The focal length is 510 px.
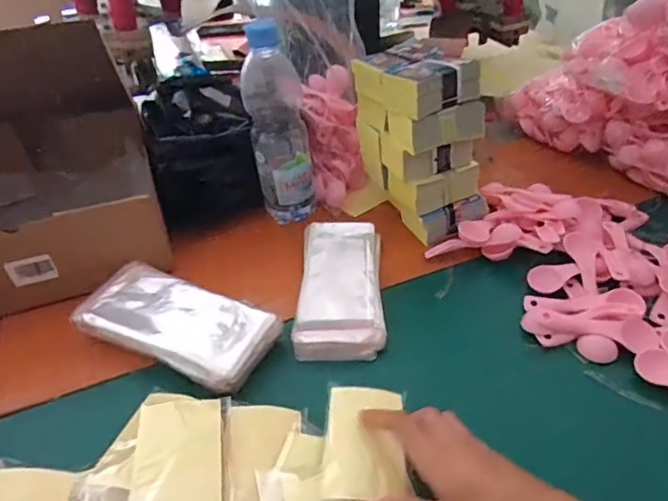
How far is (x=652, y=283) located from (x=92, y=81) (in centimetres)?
74.5

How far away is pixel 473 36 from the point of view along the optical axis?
1060 millimetres

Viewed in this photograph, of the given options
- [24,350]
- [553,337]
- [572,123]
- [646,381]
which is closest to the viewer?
[646,381]

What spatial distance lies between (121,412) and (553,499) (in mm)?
379

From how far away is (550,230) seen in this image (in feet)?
1.826

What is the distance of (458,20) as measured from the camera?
1.104 metres

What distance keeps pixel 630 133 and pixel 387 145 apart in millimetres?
358

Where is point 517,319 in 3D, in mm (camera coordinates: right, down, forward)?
(189, 71, 506)

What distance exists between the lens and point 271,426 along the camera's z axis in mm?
412

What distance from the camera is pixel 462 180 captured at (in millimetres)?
602

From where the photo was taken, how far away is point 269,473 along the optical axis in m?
0.371

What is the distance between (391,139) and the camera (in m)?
0.590

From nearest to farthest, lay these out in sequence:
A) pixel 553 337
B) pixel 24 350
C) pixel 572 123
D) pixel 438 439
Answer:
pixel 438 439 → pixel 553 337 → pixel 24 350 → pixel 572 123

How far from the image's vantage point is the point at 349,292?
0.532m

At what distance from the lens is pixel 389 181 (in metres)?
0.621

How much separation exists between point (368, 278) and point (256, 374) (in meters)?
0.155

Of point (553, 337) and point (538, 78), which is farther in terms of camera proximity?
point (538, 78)

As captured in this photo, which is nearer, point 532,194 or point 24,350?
point 24,350

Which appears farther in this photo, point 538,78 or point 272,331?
point 538,78

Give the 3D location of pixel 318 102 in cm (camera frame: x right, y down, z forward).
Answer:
(-2.1, -20.1, 69.3)

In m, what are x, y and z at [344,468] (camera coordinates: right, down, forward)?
(0.008, 0.157, 0.364)

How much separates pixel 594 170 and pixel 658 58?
0.180 m

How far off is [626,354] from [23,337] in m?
0.586
